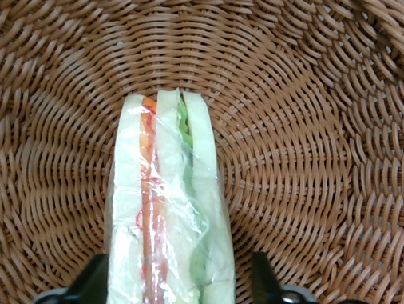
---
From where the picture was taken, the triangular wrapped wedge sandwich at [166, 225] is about 5.0 inches away.
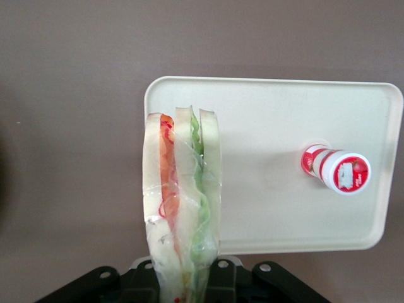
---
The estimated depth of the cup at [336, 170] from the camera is 12.0 inches.
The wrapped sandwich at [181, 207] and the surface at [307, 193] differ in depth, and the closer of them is the wrapped sandwich at [181, 207].
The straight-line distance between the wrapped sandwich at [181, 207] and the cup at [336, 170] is 10.2 inches.
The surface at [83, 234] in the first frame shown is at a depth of 8.1 inches.
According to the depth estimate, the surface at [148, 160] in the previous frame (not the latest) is 5.8 inches from the camera.
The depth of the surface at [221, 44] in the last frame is 13.3 inches.
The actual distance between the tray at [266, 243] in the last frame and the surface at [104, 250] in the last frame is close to 10.0 inches.
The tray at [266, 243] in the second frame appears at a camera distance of 15.6 inches.
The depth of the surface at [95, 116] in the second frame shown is 13.4 inches.
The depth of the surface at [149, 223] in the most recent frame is 4.4 inches.
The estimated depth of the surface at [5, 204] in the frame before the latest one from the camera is 7.9 inches.
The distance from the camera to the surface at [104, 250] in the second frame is 14.8 inches.
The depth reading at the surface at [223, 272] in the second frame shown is 4.2 inches.
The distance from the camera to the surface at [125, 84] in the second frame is 13.2 inches.
